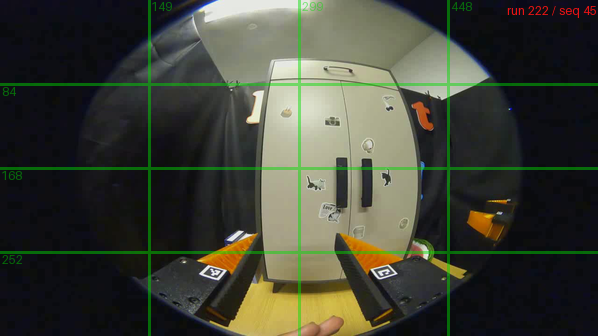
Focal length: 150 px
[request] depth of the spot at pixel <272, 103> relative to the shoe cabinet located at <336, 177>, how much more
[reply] Approx. 0.055 metres.
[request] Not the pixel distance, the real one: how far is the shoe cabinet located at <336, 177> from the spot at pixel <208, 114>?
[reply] Approx. 0.727 metres.
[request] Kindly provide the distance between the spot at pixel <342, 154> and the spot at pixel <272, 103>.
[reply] Approx. 0.266 metres.
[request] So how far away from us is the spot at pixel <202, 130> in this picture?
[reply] Approx. 0.605 metres.
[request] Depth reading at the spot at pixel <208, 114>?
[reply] Approx. 0.639 metres.
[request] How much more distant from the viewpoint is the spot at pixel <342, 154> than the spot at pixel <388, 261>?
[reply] Approx. 0.305 metres.
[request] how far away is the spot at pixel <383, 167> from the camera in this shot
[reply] Approx. 0.369 metres.
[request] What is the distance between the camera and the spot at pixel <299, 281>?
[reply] Approx. 0.365 metres.
